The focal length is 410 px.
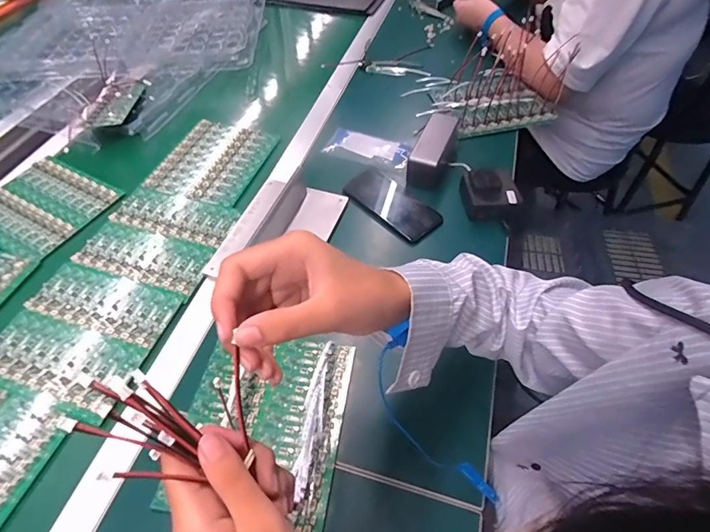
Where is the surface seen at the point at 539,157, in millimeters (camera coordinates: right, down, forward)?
(429, -252, 973)

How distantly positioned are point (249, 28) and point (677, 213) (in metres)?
1.52

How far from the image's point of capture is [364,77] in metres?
0.86

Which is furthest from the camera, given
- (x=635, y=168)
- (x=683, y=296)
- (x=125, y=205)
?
(x=635, y=168)

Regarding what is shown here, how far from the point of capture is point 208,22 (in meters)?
0.94

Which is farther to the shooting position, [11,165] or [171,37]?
[171,37]

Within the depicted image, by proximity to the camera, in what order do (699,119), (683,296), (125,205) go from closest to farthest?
(683,296) → (125,205) → (699,119)

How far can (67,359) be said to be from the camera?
492 mm

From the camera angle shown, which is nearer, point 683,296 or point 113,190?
point 683,296

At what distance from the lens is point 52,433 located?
44.5 centimetres

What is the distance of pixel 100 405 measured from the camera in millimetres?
460

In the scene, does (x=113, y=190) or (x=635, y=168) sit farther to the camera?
(x=635, y=168)

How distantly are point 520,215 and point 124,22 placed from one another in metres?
1.04

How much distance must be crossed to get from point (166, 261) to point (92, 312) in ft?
0.36

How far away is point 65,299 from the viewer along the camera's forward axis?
0.54m

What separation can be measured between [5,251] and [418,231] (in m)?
0.60

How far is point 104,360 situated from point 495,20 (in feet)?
2.99

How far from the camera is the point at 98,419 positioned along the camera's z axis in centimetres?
45.4

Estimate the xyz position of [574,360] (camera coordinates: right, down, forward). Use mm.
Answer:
(173, 75, 330)

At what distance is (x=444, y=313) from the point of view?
0.30m

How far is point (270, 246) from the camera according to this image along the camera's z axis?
0.23 metres

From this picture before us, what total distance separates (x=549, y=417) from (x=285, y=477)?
23.1cm

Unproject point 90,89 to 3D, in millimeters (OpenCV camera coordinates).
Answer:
(-552, -368, 854)
